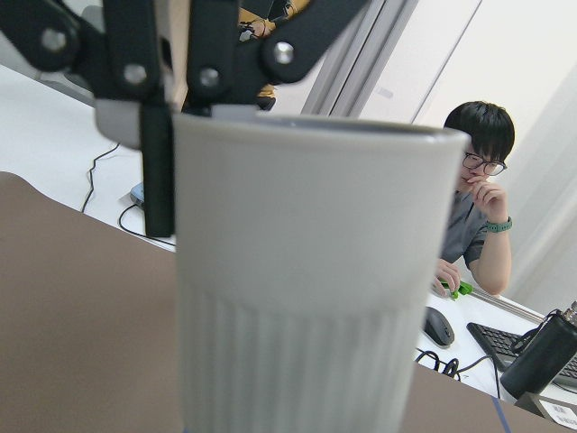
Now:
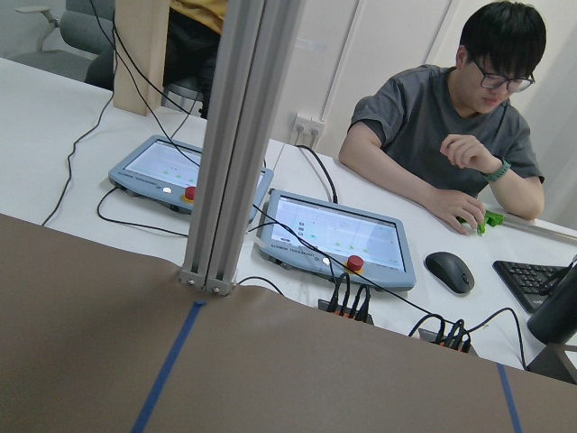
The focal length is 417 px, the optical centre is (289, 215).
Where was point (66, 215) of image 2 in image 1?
hidden
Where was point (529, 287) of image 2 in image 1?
[500, 348]
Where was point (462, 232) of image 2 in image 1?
[441, 293]
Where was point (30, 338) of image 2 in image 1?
[93, 309]
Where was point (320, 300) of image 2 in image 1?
hidden
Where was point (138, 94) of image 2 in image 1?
hidden
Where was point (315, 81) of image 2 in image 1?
hidden
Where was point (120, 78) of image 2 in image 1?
hidden
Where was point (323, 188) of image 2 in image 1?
hidden
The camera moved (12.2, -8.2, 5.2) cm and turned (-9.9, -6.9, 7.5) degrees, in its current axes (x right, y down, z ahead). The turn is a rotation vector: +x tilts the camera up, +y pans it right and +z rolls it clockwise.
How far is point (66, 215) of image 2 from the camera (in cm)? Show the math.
Match in image 1: hidden, so can't triangulate
Depth: about 73.0 cm
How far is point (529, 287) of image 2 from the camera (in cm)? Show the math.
Match in image 1: (500, 348)
Lens distortion: small
Corrected for the turn = (500, 348) rotated by (9.9, 6.9, -7.5) degrees = (570, 246)
Disparity in x = 570 - 529 = 41 px
Pixels from centre = 570 - 289 = 281 px
Depth = (focal length * move right - pixels from centre * move ahead) / disparity = (417 * 12.2 - 281 * 5.2) / 41 = (5087.4 - 1461.2) / 41 = 3626.2 / 41 = 88.4 cm
